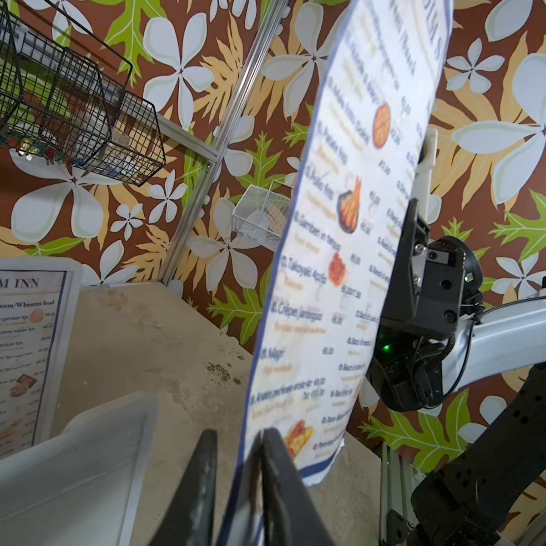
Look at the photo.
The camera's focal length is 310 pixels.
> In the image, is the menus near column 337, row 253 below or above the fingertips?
The menus near column 337, row 253 appears above the fingertips in the image.
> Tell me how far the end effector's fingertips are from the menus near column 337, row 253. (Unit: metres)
I estimate 0.064 m.
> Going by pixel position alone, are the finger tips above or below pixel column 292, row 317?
In the 2D image, the finger tips are below pixel column 292, row 317.
